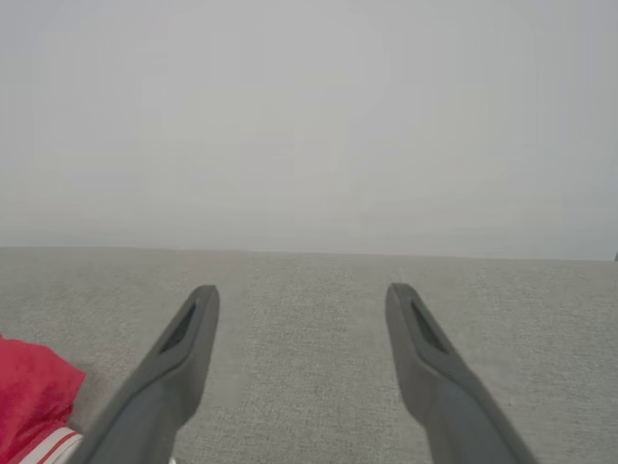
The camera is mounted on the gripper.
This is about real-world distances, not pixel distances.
The straight-line distance between point (344, 417) and point (55, 332) is 262 millimetres.
A straight line from point (165, 117) to point (595, 155) would be 525 millimetres long.
Of point (221, 447) and point (273, 23), the more remote from the camera is point (273, 23).
Point (595, 155) is at a depth of 492 millimetres.
